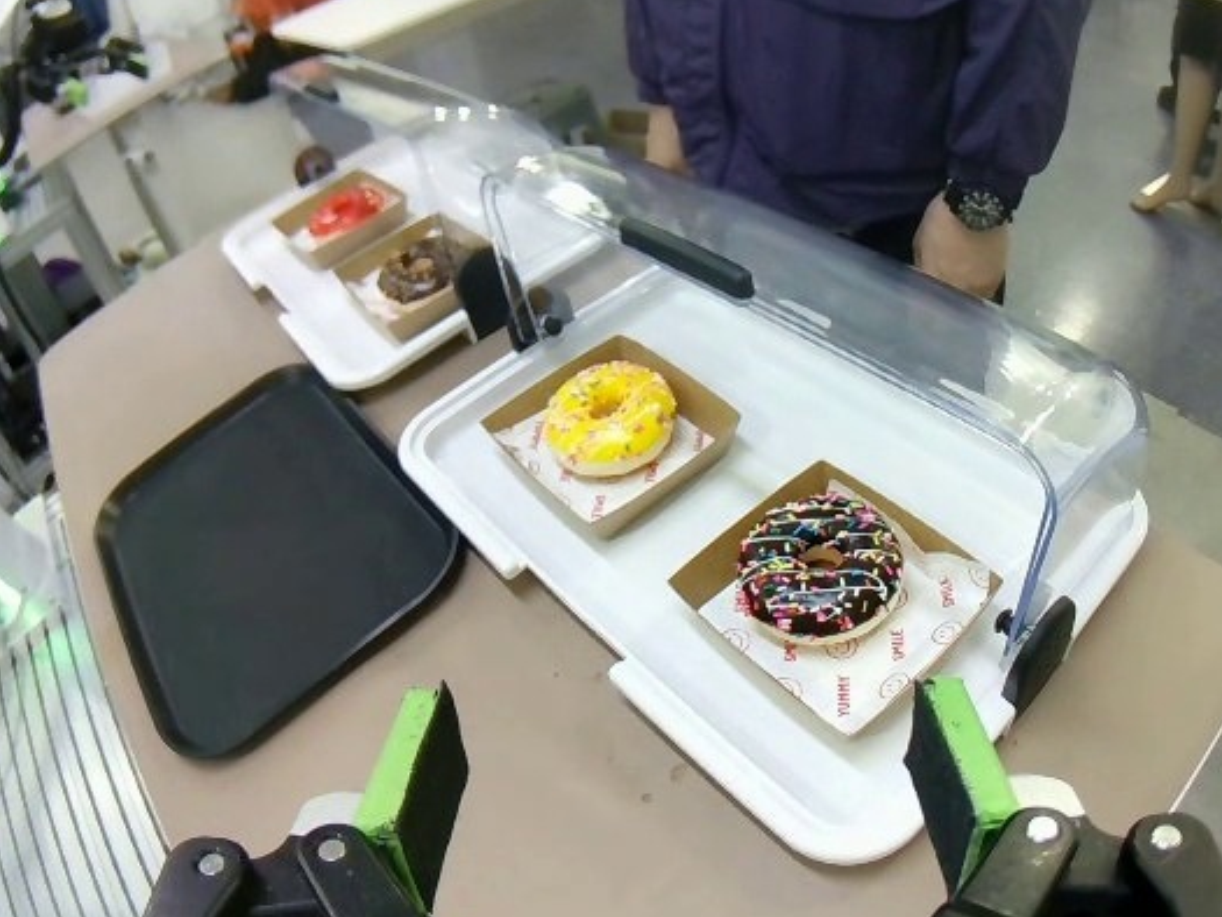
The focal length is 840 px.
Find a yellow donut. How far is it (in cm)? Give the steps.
Position in the image: (611, 420)
Opposite edges: (553, 448), (669, 390)
Size in pixels = √((669 − 553)² + (448 − 390)²) = 130 px
True size ≈ 8.9 cm
Depth = focal length × true size / size in pixels = 840 × 8.9 / 130 = 57.5 cm
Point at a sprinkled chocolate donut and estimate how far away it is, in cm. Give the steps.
Position in the image: (822, 559)
Opposite edges: (741, 585), (899, 553)
Size in pixels = √((899 − 741)² + (585 − 553)²) = 161 px
True size ≈ 9.0 cm
Depth = focal length × true size / size in pixels = 840 × 9.0 / 161 = 47.0 cm
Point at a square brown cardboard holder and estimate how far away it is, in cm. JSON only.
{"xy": [704, 408], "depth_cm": 58.2}
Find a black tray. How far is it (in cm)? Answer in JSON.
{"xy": [268, 541], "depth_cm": 56.6}
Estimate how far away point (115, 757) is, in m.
0.56
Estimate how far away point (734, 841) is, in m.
0.39
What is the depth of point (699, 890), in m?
0.38
